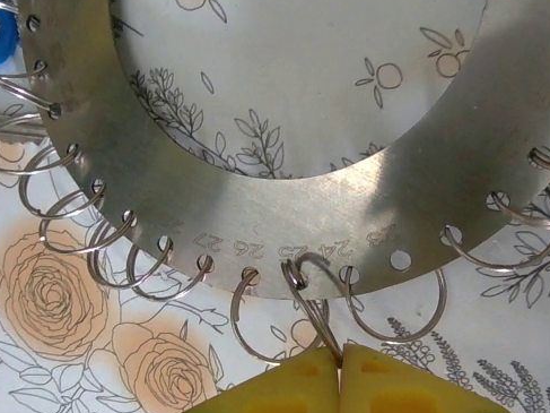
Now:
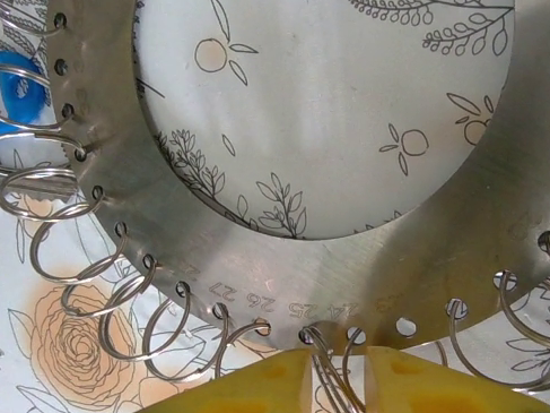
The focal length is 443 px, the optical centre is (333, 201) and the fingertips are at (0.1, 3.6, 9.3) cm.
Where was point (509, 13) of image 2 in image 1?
out of view
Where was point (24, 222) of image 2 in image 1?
out of view
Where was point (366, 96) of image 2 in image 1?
[343, 32]
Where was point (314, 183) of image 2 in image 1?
[292, 118]
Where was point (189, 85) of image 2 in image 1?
[168, 23]
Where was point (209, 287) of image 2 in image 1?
[193, 239]
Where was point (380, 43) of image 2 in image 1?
out of view
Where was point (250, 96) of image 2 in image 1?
[229, 33]
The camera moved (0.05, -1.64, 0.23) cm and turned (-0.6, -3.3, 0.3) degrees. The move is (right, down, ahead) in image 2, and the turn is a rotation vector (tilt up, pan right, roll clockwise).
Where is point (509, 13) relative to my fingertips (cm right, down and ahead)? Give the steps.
Same point in image 1: out of view, so can't triangulate
Depth by eye ≈ 8.6 cm
Right of the camera = (x - centre x) · depth / focal length = (509 - 333) · 8.6 / 443 = 3.4 cm
Down from the camera = (y - centre y) · depth / focal length = (13 - 201) · 8.6 / 443 = -3.6 cm
Offset = (right, down, depth) - fingertips = (3.4, -3.6, 8.6) - (0.1, 3.6, 9.3) = (3.3, -7.2, -0.7) cm
Would closing now pinch that exact spot? no
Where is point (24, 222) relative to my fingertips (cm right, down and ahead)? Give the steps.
Same point in image 1: out of view, so can't triangulate
Depth by eye ≈ 12.6 cm
Right of the camera = (x - centre x) · depth / focal length = (24 - 333) · 12.6 / 443 = -8.8 cm
Down from the camera = (y - centre y) · depth / focal length = (222 - 201) · 12.6 / 443 = 0.6 cm
Offset = (right, down, depth) - fingertips = (-8.8, 0.6, 12.6) - (0.1, 3.6, 9.3) = (-8.9, -3.0, 3.3) cm
Would closing now pinch that exact spot? no
